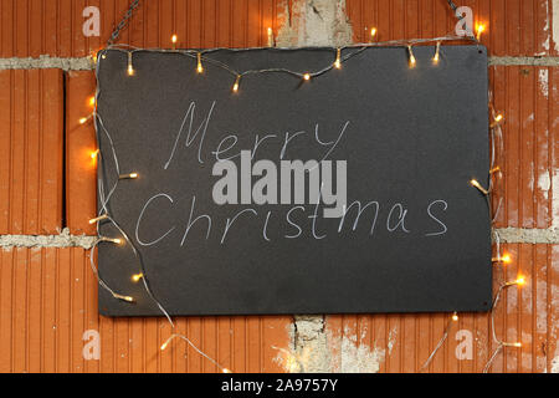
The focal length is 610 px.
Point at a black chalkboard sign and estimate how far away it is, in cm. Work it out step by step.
Position in the image: (280, 173)
Endpoints: (101, 177), (485, 180)
Size in pixels = √((485 - 101)² + (180 - 177)²) = 384 px
True size ≈ 53.5 cm
Depth = focal length · true size / size in pixels = 610 · 53.5 / 384 = 85.0 cm
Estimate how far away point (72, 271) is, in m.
0.865
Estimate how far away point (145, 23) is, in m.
0.869
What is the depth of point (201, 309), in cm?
84.9
